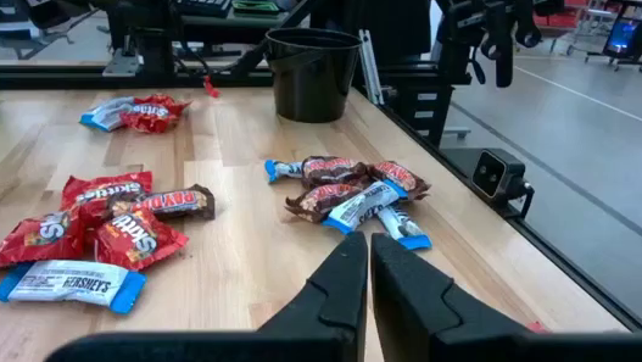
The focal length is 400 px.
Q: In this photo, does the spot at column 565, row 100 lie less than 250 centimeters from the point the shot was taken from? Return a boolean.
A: false
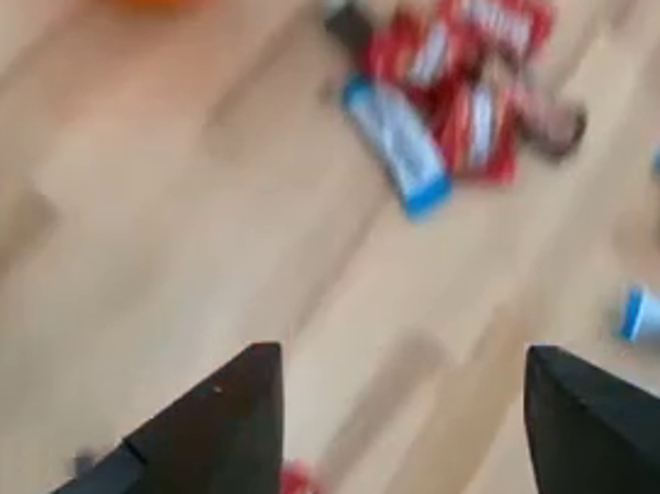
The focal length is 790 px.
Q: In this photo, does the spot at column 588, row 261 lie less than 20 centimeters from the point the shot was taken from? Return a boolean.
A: false
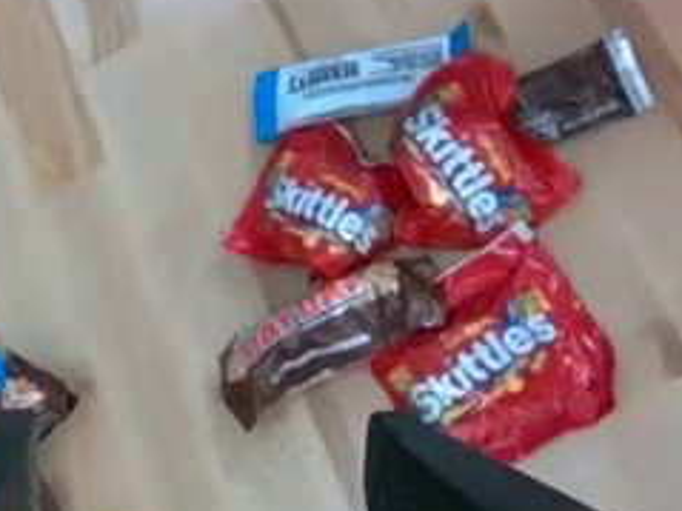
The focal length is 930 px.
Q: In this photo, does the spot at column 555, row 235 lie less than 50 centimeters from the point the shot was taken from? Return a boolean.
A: true
